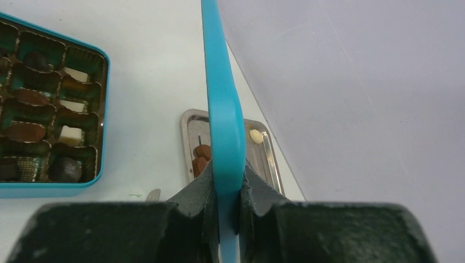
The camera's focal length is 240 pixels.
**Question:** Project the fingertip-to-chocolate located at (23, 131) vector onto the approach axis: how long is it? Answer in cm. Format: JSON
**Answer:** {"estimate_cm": 7.7}

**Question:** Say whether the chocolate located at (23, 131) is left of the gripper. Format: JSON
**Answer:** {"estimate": true}

